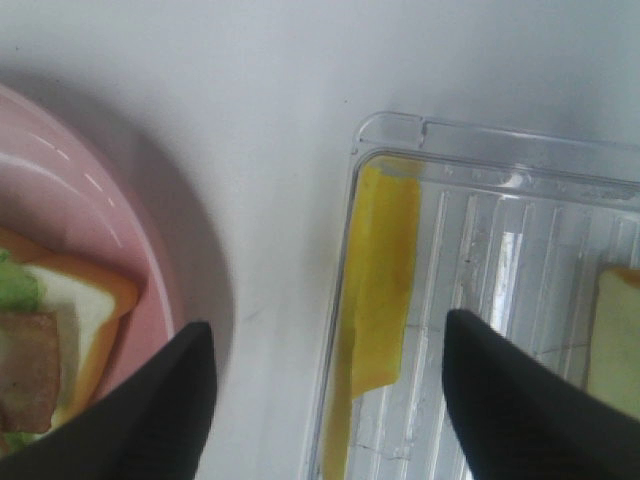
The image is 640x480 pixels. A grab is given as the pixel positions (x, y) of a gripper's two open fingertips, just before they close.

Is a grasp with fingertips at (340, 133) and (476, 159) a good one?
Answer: No

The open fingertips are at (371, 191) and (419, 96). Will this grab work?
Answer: Yes

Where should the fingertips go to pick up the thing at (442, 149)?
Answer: [[429, 196], [446, 102]]

